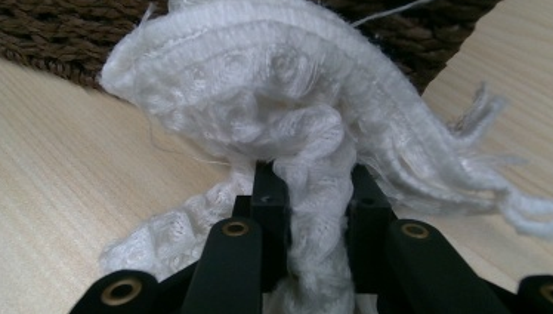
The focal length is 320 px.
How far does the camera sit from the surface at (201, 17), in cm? It's 7.5 cm away.
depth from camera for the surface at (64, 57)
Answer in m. Depth: 0.129 m.
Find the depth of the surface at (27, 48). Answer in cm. Roughly 13.3 cm.
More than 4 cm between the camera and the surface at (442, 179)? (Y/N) Y
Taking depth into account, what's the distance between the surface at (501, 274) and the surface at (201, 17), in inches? Roughly 5.2 in.
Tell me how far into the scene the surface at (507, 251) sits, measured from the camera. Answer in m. I'd say 0.120 m.
